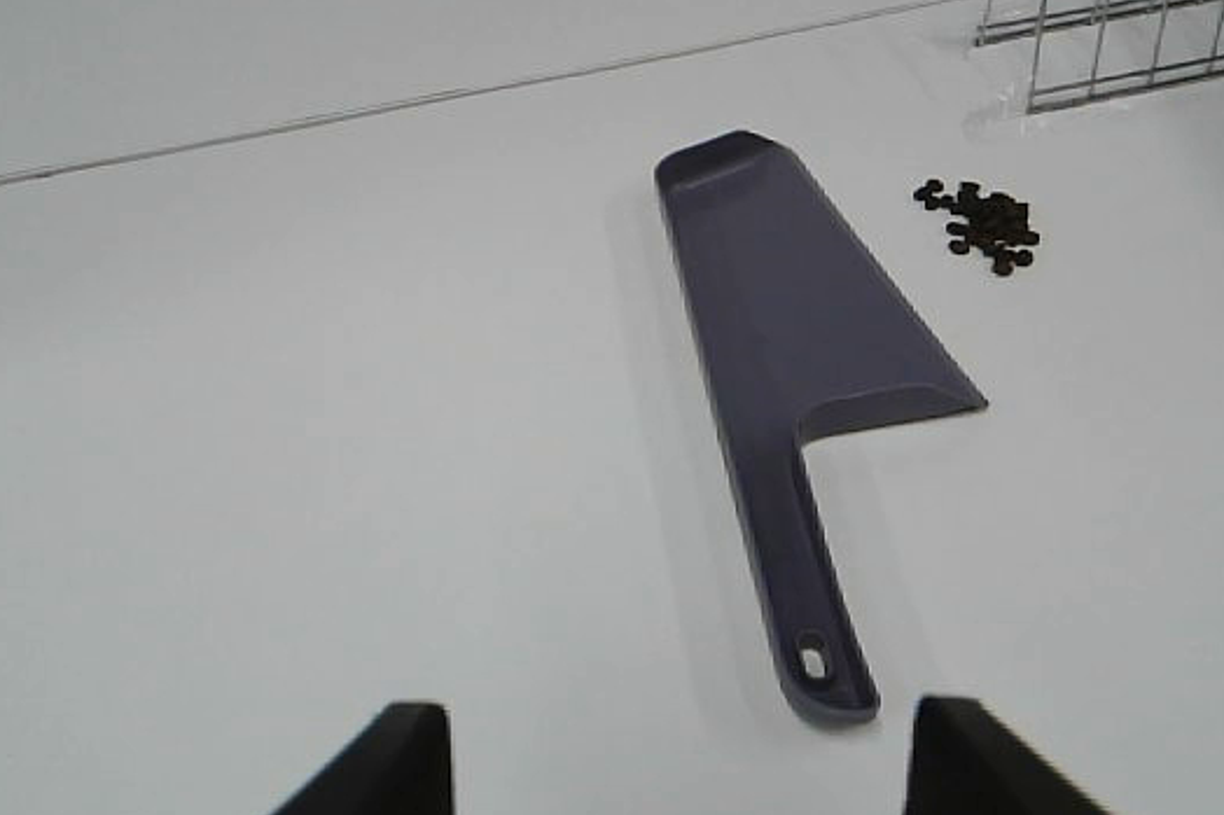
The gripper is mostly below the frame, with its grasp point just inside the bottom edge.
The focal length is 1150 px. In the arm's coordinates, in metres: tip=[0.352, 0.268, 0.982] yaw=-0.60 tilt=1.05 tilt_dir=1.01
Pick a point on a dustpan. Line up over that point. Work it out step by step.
Dustpan: pixel (809, 370)
Going straight down, the gripper lands: below the picture
Offset right in the picture ≈ 0.051 m
Offset up in the picture ≈ 0.317 m
Picture right, in the arm's axes = (cos(yaw), sin(yaw)) = (cos(-0.60), sin(-0.60)) = (0.825, -0.565)
Picture up, in the arm's axes = (-sin(yaw), cos(yaw)) = (0.565, 0.825)
Move = offset right · picture right + offset up · picture up = 0.051 · (0.825, -0.565) + 0.317 · (0.565, 0.825) = (0.221, 0.233) m
Goal = tip + move = (0.352, 0.268) + (0.221, 0.233) = (0.573, 0.501) m
Length of the move = √(0.221² + 0.233²) = 0.321 m
Already lined up (within 0.02 m)? 0.321 ≥ 0.02, so no
